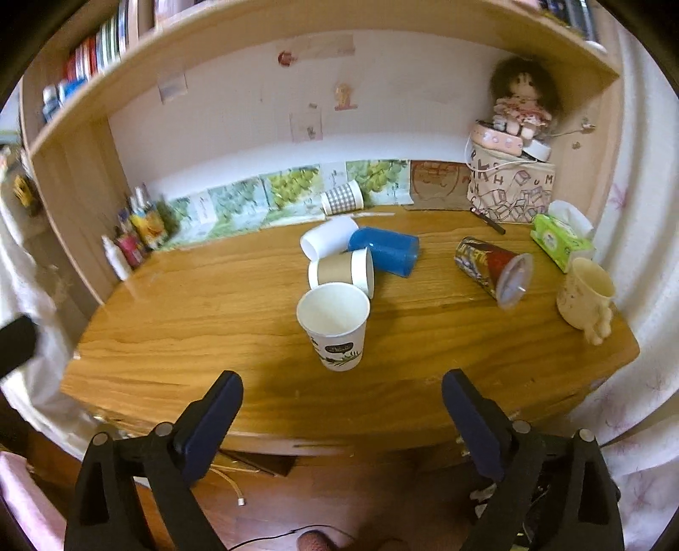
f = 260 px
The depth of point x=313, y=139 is 50.4 centimetres.
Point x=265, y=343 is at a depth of 33.2 centimetres.
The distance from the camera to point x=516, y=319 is 31.4 centimetres.
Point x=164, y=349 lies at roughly 33.4 centimetres from the camera.
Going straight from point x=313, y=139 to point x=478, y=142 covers 36.7 centimetres.
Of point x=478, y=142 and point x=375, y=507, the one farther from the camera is point x=375, y=507.
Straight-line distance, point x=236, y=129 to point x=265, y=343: 48.7 centimetres.
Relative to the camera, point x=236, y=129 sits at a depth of 46.8 centimetres.
